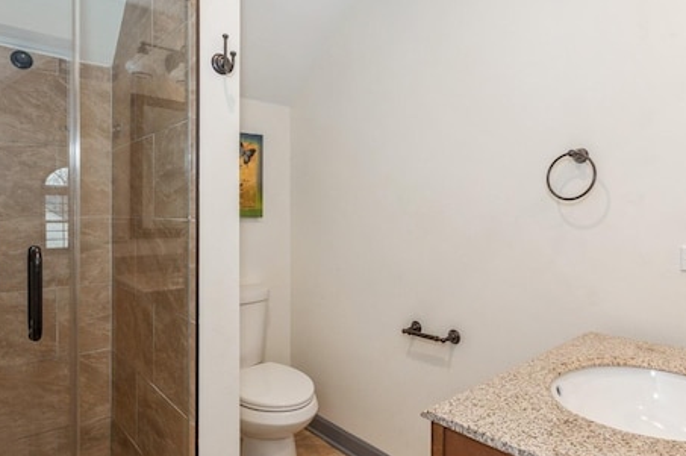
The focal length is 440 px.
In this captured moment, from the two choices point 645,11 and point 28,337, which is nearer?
point 645,11

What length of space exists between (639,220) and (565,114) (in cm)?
43

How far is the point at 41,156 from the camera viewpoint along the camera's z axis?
6.15ft

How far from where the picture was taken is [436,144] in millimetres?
1850

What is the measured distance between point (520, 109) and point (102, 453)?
2.26m

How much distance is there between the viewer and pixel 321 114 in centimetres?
243

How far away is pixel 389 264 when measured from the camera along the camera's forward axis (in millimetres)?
2076

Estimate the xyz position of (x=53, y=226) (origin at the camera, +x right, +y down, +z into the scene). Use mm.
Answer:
(-1199, -8, 1896)

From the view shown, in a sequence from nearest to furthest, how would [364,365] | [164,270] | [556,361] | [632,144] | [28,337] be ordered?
1. [556,361]
2. [632,144]
3. [164,270]
4. [28,337]
5. [364,365]

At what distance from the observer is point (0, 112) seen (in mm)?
1809

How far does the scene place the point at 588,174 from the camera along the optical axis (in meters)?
1.40

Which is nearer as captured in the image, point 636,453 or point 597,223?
point 636,453

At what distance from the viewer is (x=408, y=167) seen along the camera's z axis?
6.48 ft

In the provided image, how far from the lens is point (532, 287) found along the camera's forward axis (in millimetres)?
1547

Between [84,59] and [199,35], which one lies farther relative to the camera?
[84,59]

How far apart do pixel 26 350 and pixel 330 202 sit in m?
1.49

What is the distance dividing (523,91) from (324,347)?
1.68m

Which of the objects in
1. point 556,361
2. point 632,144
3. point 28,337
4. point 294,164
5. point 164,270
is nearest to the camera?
point 556,361

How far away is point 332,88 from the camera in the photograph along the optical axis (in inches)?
92.8

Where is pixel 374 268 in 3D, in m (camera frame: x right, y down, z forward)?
(0.16, 0.20, 2.15)

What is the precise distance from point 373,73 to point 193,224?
1.20 metres

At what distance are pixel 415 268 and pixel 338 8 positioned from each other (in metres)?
1.41

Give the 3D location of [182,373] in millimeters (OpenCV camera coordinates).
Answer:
(-525, 479, 1481)
